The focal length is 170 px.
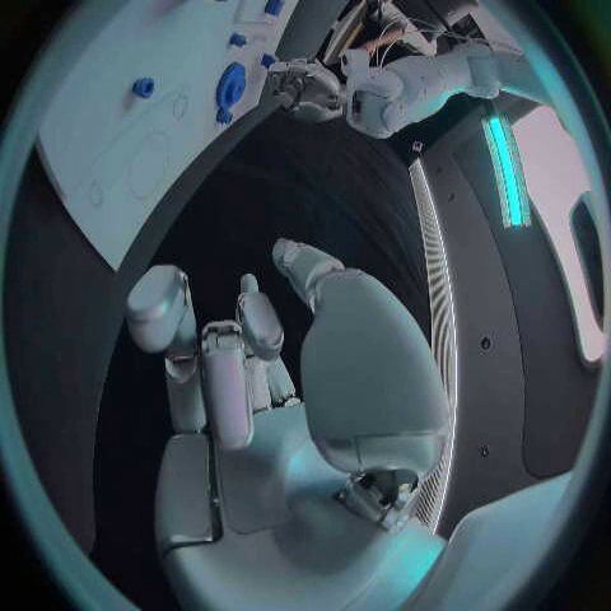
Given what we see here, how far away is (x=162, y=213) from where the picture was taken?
0.19 metres

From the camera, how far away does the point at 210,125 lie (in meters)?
0.19

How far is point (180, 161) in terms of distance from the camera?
0.550 ft

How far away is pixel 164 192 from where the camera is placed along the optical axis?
17.1 cm

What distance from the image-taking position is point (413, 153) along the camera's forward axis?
210.2 cm

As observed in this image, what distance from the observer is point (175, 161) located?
157mm
